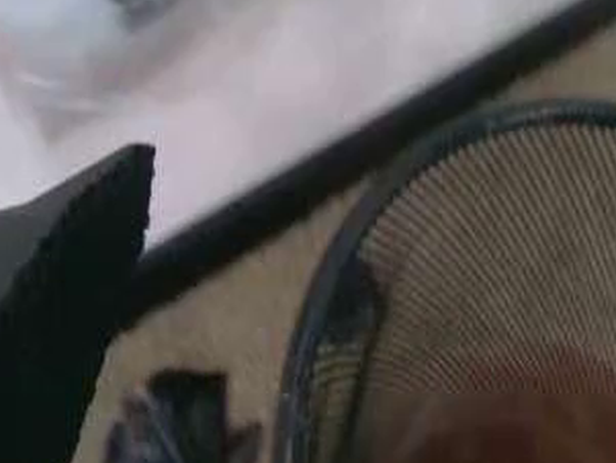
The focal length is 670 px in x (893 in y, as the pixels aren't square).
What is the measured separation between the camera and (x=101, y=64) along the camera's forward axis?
1.015ft

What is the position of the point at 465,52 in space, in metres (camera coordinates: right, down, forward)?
(0.137, -0.116, 0.561)

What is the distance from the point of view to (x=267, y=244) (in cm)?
52.9

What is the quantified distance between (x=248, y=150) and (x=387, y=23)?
0.124 metres

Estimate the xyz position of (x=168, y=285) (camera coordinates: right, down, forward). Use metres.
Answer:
(-0.099, 0.029, 0.492)

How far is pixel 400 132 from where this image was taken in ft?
1.843

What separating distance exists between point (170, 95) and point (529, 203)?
22.4cm

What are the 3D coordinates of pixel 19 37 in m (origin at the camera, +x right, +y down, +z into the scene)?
(-0.120, -0.061, 0.283)

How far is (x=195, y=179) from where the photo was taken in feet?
1.505

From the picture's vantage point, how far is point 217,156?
45.8cm

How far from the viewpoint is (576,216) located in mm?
282

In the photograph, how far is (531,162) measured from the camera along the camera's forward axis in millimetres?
264

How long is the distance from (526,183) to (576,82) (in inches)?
16.25

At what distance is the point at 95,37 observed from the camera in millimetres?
304

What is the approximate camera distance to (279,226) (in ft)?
1.732

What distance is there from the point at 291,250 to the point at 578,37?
1.137 feet

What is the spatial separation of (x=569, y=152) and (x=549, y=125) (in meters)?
0.015

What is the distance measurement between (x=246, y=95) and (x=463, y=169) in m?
0.217
